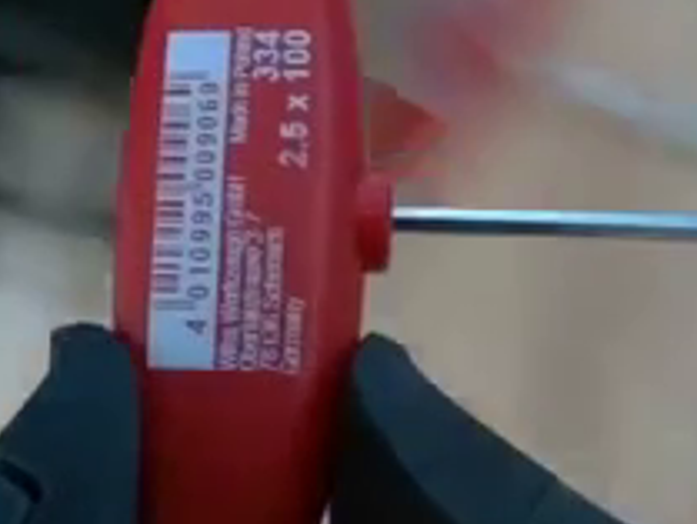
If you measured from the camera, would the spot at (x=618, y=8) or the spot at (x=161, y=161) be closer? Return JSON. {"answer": "spot at (x=161, y=161)"}
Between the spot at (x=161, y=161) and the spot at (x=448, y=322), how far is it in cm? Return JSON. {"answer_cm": 17.5}
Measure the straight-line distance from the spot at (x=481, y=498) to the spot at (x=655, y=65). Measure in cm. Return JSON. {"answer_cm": 19.8}
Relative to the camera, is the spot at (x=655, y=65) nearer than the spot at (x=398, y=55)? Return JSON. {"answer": true}
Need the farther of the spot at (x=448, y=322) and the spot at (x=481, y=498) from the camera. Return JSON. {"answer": "spot at (x=448, y=322)"}
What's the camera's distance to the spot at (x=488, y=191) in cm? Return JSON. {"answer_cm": 27.1}
